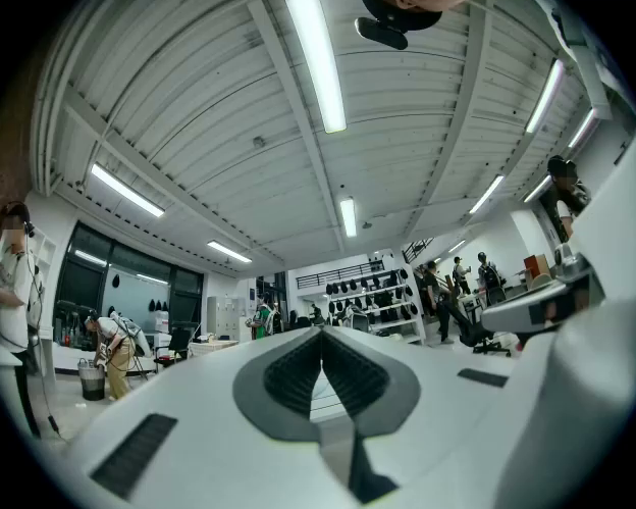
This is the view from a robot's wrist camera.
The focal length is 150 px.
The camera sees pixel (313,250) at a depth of 428 centimeters.
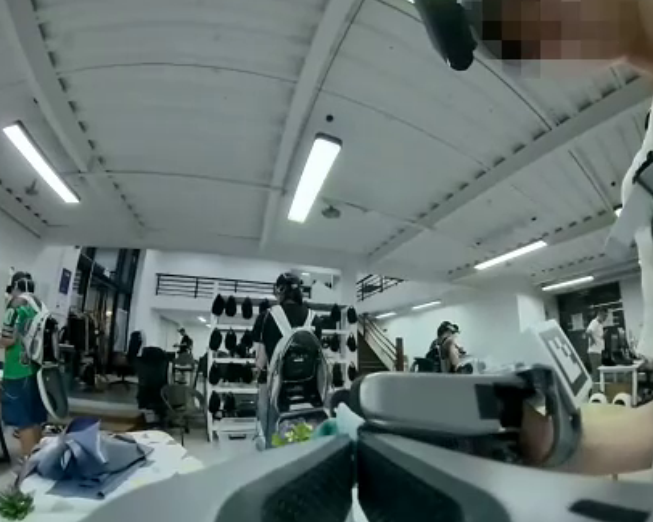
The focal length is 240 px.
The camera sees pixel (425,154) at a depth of 217 centimeters.
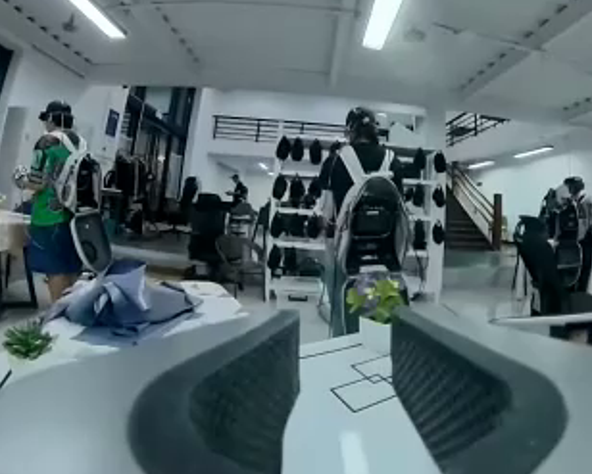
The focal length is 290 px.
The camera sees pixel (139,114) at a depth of 471 centimeters.
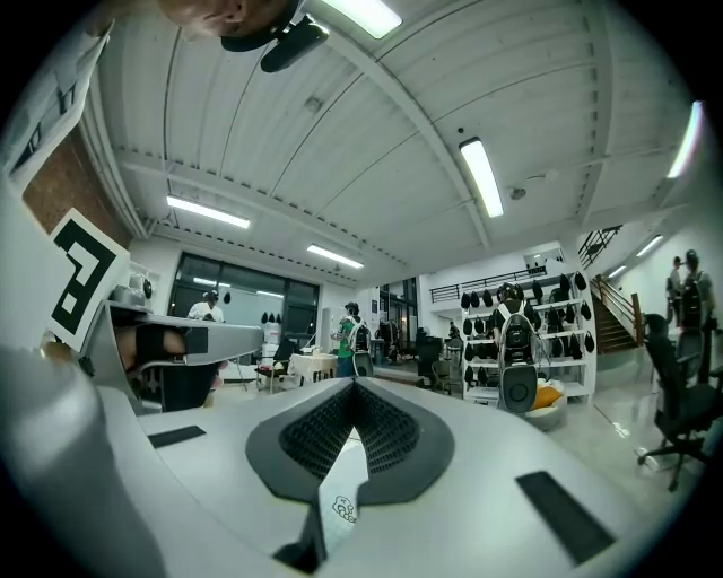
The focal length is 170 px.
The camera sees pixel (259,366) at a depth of 268 centimeters.
